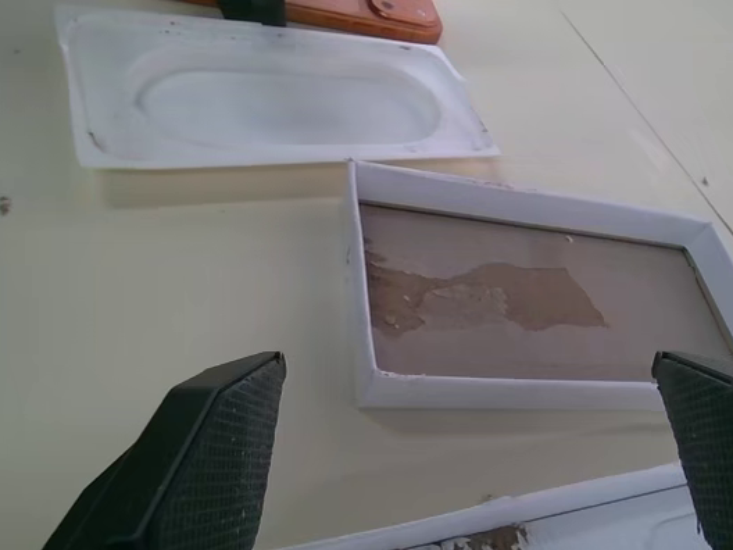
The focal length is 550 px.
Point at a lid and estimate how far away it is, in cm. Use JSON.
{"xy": [171, 90], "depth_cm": 22.7}
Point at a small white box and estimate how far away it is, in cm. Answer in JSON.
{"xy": [378, 186], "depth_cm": 22.5}
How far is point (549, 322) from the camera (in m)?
0.219
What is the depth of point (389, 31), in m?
0.299
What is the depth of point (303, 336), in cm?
18.0
